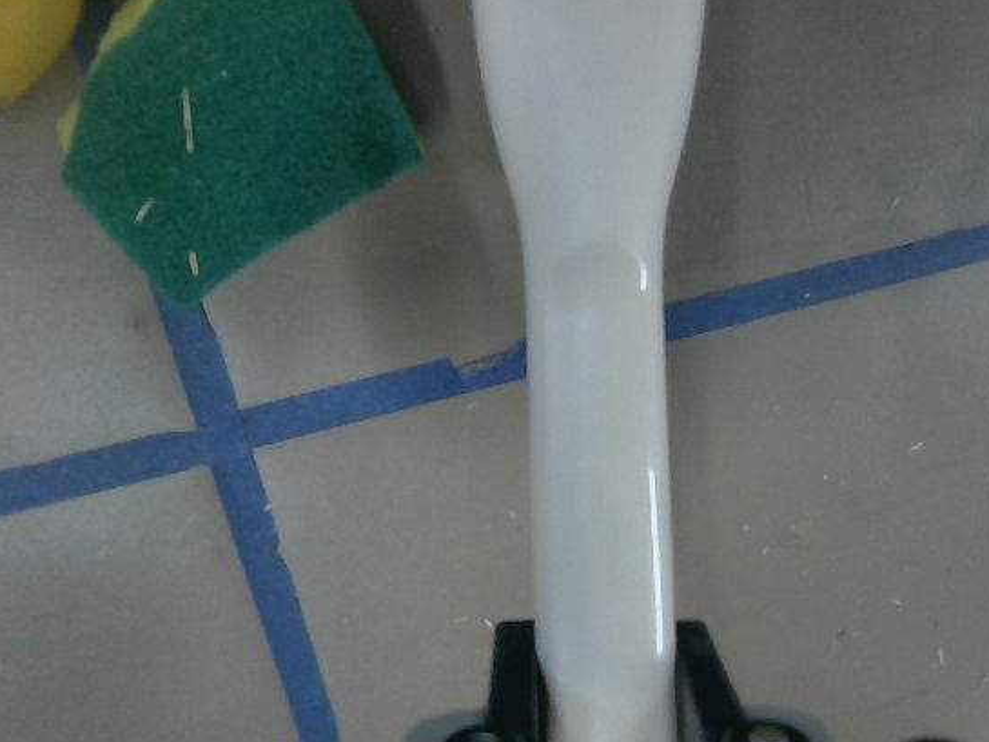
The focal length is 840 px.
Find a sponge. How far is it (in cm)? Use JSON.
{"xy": [225, 113], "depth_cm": 16.3}
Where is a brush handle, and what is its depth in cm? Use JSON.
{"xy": [587, 296], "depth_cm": 13.5}
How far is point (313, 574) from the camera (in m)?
0.21
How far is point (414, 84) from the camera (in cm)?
18.2
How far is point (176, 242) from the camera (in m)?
0.17
